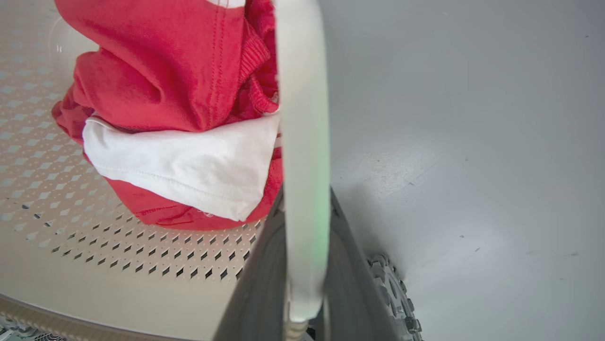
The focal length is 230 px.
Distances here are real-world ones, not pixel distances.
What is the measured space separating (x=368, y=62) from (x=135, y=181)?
0.217m

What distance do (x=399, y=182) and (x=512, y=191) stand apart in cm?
10.1

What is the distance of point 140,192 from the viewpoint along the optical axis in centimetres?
20.1

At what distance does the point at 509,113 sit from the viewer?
18.2 centimetres

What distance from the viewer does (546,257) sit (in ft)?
0.728

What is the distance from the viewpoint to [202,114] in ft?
0.555

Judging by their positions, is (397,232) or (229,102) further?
(397,232)

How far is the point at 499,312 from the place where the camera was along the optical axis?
26.5 cm

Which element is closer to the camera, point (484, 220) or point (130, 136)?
point (130, 136)

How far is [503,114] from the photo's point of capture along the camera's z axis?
18.3 centimetres

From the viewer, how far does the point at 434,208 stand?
21.9cm

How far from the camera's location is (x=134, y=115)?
167 millimetres

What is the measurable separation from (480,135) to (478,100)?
0.029m

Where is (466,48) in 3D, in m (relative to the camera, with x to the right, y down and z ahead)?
(0.141, -0.100, 0.189)

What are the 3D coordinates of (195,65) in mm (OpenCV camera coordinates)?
(-72, -71, 159)

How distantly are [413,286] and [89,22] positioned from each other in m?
0.387

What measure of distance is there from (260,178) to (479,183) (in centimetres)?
19.4

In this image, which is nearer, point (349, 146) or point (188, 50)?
point (188, 50)

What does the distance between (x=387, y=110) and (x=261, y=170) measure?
0.391 ft

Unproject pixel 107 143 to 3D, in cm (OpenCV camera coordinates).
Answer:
(-14.5, -1.8, 17.1)

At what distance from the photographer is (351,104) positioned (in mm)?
212
